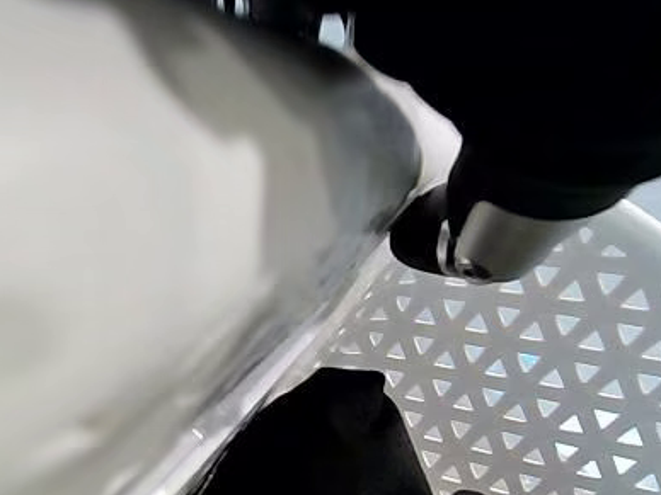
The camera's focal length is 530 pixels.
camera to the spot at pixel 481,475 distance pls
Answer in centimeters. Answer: 22.3 centimeters
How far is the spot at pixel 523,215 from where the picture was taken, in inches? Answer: 3.1 inches
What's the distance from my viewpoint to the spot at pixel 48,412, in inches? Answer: 1.9 inches
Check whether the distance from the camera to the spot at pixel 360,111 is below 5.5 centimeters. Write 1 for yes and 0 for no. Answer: 0
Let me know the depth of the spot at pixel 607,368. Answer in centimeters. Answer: 20.4 centimeters
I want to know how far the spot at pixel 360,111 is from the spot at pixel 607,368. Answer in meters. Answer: 0.168 meters
